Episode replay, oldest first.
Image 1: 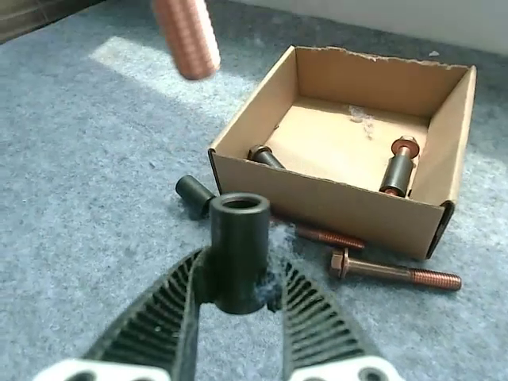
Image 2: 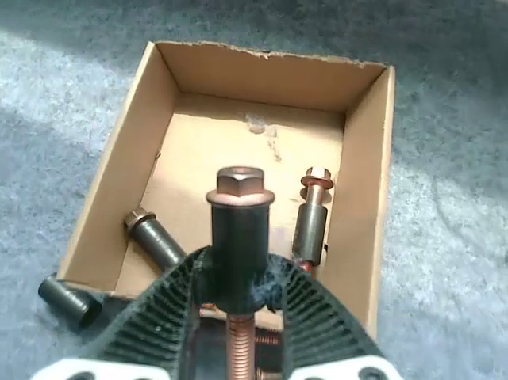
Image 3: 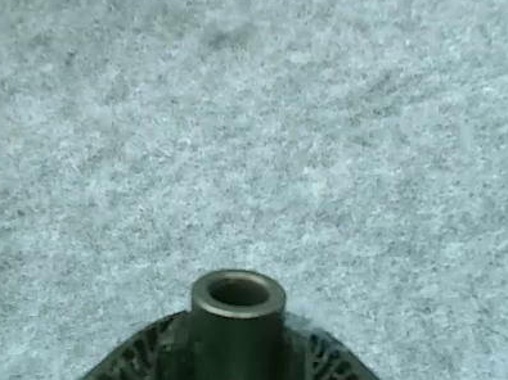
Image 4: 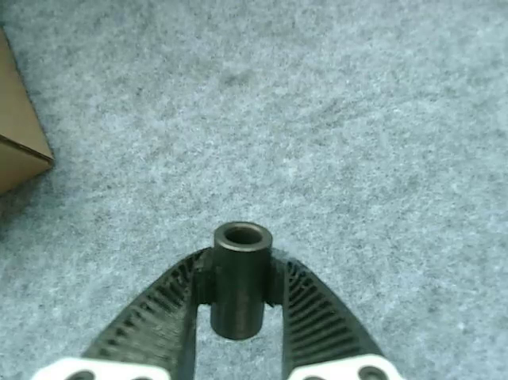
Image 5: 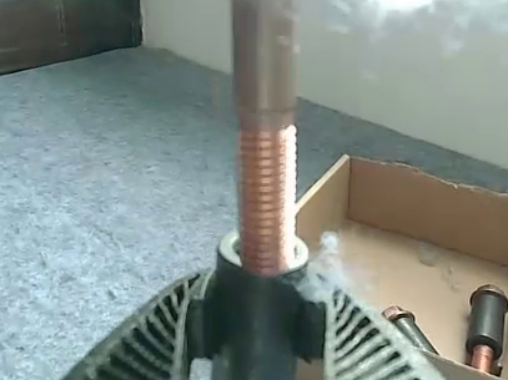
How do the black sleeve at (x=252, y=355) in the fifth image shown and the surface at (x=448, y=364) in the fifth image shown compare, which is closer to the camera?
The black sleeve at (x=252, y=355) in the fifth image shown.

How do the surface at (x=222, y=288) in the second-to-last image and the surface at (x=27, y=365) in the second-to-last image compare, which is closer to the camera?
The surface at (x=222, y=288) in the second-to-last image.

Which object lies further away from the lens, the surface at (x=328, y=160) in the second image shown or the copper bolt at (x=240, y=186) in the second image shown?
The surface at (x=328, y=160) in the second image shown.

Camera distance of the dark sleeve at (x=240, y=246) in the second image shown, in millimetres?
Approx. 105 mm.

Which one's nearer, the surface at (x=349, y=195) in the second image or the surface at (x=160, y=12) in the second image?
The surface at (x=349, y=195) in the second image.

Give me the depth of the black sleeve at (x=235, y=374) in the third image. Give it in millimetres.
Approx. 110 mm.

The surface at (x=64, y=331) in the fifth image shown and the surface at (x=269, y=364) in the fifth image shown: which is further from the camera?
The surface at (x=64, y=331) in the fifth image shown.

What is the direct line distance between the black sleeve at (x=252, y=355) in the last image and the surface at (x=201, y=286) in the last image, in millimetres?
Approx. 17 mm.

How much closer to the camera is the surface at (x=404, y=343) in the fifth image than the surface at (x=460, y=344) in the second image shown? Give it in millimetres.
100 mm.

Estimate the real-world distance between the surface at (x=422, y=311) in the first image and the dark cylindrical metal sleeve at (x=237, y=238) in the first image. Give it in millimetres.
Approx. 149 mm.

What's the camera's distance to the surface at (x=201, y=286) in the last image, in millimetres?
Approx. 116 mm.

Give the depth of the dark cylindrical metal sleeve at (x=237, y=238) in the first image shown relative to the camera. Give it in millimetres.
Approx. 105 mm.

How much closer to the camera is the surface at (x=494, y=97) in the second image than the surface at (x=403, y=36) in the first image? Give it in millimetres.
176 mm.

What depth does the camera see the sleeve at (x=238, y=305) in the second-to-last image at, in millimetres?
Approx. 114 mm.

